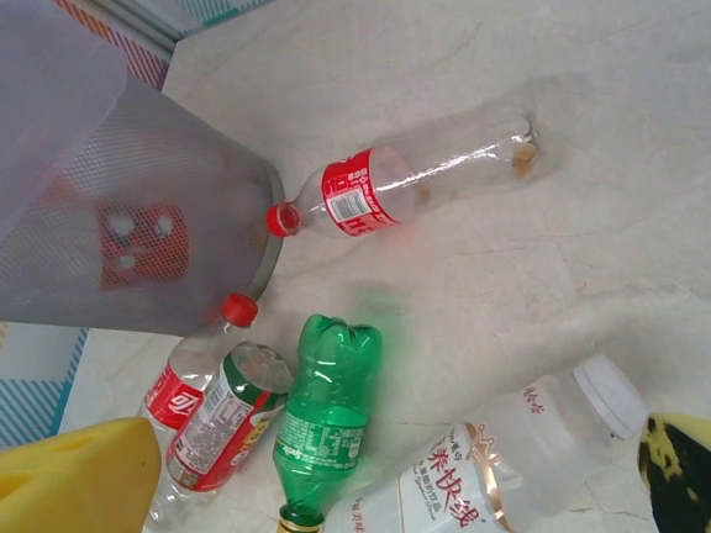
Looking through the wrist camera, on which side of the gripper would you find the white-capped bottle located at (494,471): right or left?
right
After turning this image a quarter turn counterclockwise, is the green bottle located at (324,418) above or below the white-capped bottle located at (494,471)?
below
